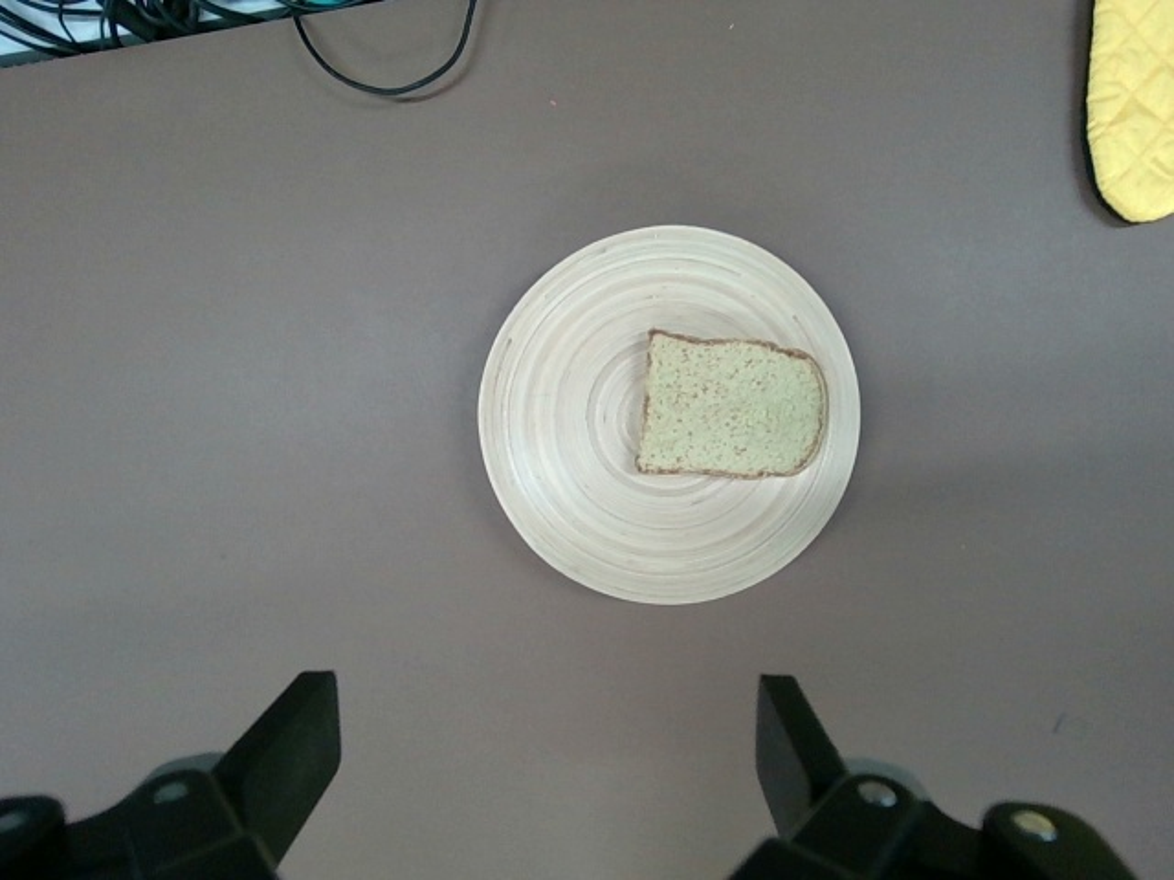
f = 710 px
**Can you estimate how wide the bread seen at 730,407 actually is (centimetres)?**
14.5 centimetres.

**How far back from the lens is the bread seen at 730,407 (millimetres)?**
572 millimetres.

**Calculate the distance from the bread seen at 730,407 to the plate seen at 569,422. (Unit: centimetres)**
13.4 centimetres.

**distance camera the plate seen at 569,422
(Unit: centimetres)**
60.0 centimetres.

